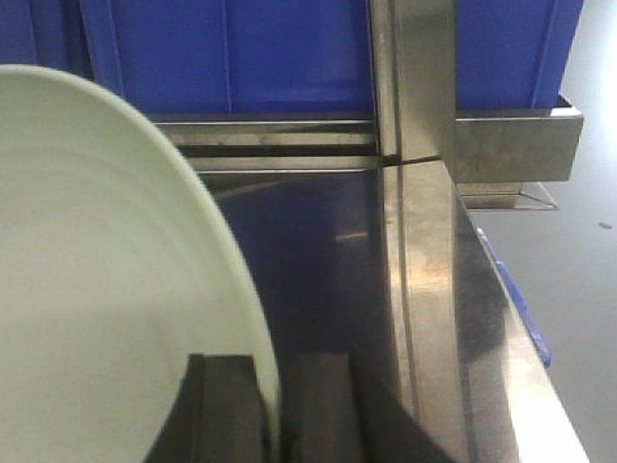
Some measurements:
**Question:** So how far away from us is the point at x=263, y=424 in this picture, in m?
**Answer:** 0.093 m

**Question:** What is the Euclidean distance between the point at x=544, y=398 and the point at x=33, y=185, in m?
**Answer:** 0.280 m

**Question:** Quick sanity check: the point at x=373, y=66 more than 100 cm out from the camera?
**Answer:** No

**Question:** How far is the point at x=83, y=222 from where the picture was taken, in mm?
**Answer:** 159 mm

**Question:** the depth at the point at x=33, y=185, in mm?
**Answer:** 163 mm

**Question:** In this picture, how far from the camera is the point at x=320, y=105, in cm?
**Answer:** 63.8 cm

